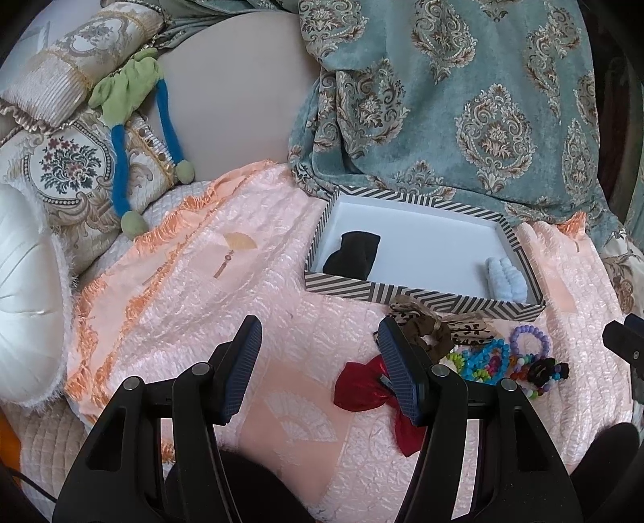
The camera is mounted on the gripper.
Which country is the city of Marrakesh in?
Marrakesh is in Morocco.

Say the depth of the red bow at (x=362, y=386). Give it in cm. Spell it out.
Twenty centimetres

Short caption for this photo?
Gripper view of a cluttered couch

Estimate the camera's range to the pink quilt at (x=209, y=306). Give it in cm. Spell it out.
Twenty-eight centimetres

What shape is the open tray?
The open tray is rectangular.

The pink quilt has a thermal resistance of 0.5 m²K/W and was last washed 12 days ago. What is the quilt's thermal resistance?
The quilt's thermal resistance is 0.5 m²K/W.

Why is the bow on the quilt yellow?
It isn't yellow; it's red.

